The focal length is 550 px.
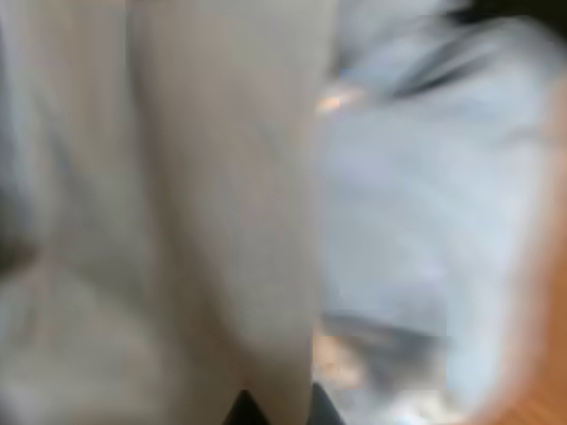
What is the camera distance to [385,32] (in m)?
0.270

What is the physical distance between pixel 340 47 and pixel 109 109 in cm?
11.2

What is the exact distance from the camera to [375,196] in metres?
0.272

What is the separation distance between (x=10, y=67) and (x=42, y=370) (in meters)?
0.134

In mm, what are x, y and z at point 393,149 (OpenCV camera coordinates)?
(56, -32, 274)

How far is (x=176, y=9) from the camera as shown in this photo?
0.233m

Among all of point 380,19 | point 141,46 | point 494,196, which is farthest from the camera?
point 494,196

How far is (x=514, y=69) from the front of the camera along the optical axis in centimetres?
29.3

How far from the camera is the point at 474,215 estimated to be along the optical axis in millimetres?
293

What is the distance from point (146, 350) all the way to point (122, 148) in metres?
0.090

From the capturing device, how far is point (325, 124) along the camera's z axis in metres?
0.260

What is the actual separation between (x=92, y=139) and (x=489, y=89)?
20.4cm

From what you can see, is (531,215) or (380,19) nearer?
(380,19)

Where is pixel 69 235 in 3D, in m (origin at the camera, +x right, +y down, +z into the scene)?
(-0.094, 0.010, 0.240)

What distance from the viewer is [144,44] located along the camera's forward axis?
9.07 inches

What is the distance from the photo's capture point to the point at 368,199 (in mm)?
271

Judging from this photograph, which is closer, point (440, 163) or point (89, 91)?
point (89, 91)
